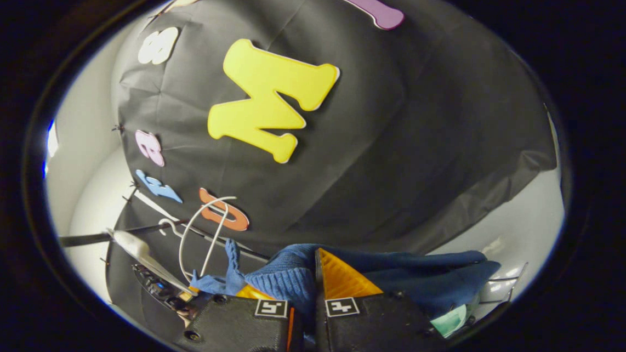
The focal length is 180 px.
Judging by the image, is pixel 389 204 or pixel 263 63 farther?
pixel 389 204

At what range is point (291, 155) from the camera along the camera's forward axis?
49.2 centimetres

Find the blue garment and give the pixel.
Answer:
[393, 278]

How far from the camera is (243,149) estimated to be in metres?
0.50

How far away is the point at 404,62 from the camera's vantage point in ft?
0.95

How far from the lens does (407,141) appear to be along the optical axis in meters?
0.43

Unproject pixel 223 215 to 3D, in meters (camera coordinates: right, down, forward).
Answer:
(-0.441, 0.220, 0.760)

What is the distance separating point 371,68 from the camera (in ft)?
1.03

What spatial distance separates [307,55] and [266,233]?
2.697 ft

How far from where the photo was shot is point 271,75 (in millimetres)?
346

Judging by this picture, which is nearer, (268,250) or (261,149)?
(261,149)

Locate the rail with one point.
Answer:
[91,237]

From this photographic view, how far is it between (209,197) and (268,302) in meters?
0.77

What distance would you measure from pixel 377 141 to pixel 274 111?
0.28 meters

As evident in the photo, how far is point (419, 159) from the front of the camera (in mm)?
468

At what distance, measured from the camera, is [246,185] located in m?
0.59

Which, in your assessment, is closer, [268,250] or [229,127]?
[229,127]

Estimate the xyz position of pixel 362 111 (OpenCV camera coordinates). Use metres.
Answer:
(0.122, -0.180, 0.388)

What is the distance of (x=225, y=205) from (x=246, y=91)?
55.1cm
